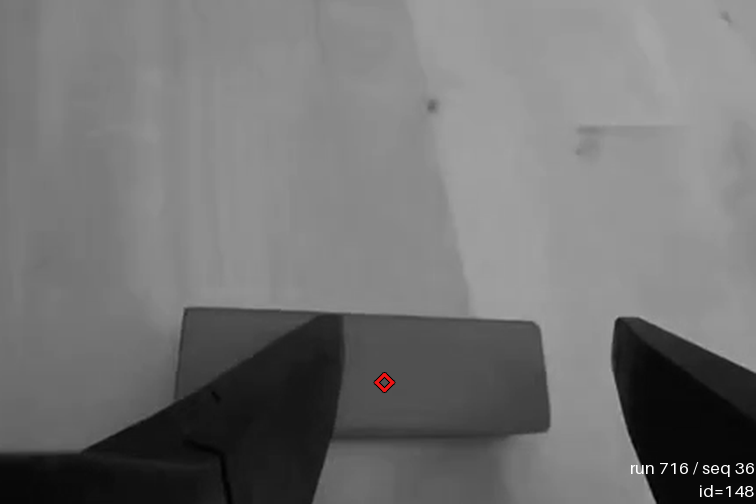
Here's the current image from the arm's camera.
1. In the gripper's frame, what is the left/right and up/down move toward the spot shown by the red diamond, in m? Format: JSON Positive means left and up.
{"left_m": 0.018, "up_m": -0.007}
